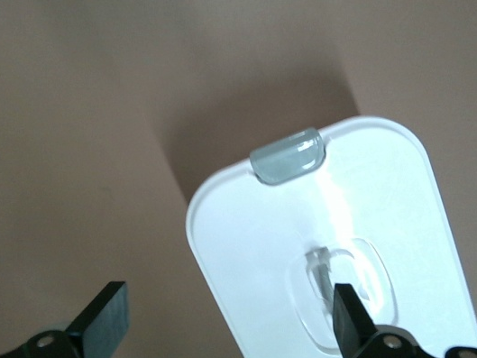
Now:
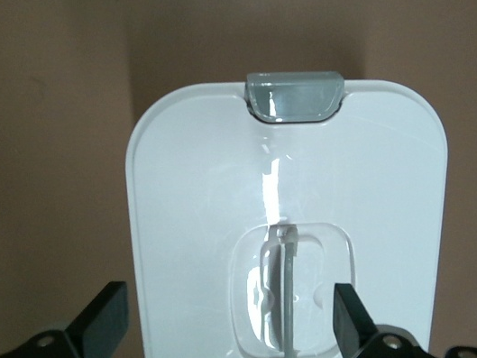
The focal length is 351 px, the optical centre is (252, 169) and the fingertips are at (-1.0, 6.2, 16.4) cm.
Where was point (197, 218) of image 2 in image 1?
[251, 265]
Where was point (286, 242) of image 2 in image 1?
[321, 262]
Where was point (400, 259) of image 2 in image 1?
[418, 244]
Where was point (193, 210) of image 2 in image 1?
[246, 260]
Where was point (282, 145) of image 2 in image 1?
[293, 196]
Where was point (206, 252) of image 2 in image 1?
[265, 284]
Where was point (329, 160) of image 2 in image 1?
[332, 193]
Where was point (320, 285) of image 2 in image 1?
[360, 283]
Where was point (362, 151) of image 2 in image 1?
[355, 177]
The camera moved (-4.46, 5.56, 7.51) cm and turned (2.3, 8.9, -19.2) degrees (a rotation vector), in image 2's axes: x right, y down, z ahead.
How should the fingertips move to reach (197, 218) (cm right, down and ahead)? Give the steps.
Match in image 1: (251, 265)
Lens distortion: small
With the camera's turn undone = (251, 265) rotated by (-2.3, -8.9, 19.2) degrees = (162, 267)
Disparity in y = 267 − 218 = 49 px
Pixels from centre = 267 − 169 = 98 px
Depth = (focal length × move down − pixels from centre × move ahead) ÷ disparity = (351 × 5.56 − 98 × 7.51) ÷ 49 = (1951.56 − 735.98) ÷ 49 = 1215.58 ÷ 49 = 24.8 cm
Right of the camera = (x − centre x) × depth ÷ focal length = (197 − 252) × 24.8 ÷ 351 = -3.9 cm
Down from the camera = (y − centre y) × depth ÷ focal length = (218 − 169) × 24.8 ÷ 351 = 3.5 cm
From the fingertips = (right, down, depth) − fingertips = (-3.9, 3.5, 24.8) − (-1.0, 6.2, 16.4) = (-2.9, -2.7, 8.4) cm
Between the fingers? no
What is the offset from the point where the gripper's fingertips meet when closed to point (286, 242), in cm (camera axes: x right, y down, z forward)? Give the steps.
Match in image 1: (321, 262)
Lens distortion: small
With the camera's turn undone = (321, 262) rotated by (-2.3, -8.9, 19.2) degrees = (231, 284)
Disparity in x = 231 − 286 = -55 px
Pixels from centre = 231 − 252 = -21 px
Depth = (focal length × move right − pixels from centre × move ahead) ÷ disparity = (351 × (-4.46) − (-21) × 7.51) ÷ (-55) = (-1565.46 − (-157.71)) ÷ (-55) = -1407.75 ÷ (-55) = 25.6 cm
Right of the camera = (x − centre x) × depth ÷ focal length = (286 − 252) × 25.6 ÷ 351 = 2.5 cm
Down from the camera = (y − centre y) × depth ÷ focal length = (242 − 169) × 25.6 ÷ 351 = 5.3 cm
From the fingertips = (right, down, depth) − fingertips = (2.5, 5.3, 25.6) − (-1.0, 6.2, 16.4) = (3.5, -0.9, 9.2) cm
Between the fingers? no
